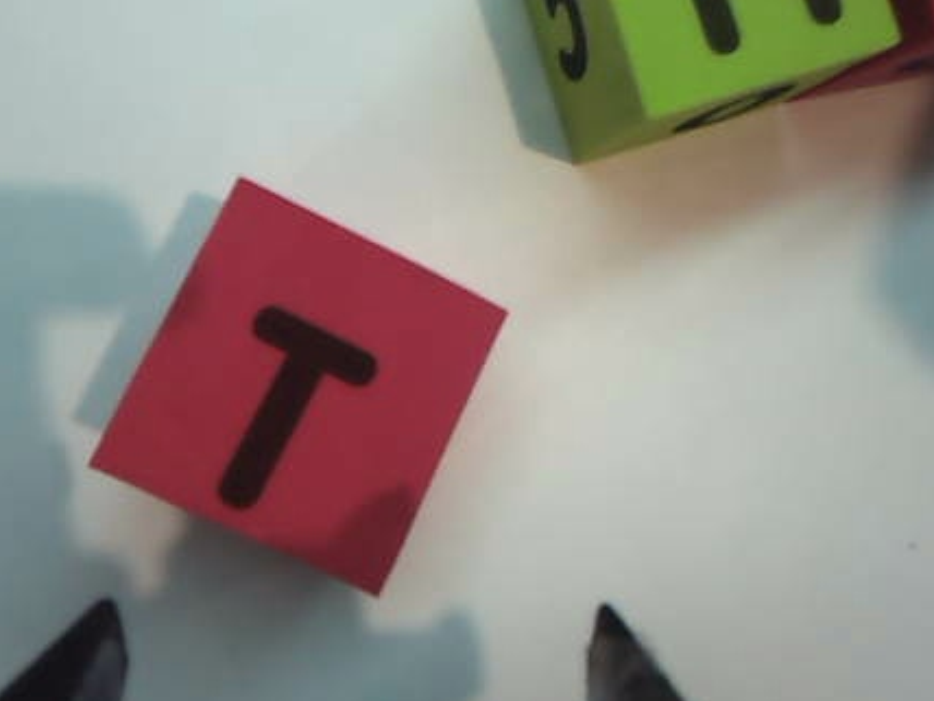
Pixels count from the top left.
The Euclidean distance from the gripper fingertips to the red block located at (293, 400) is 6.6 cm.
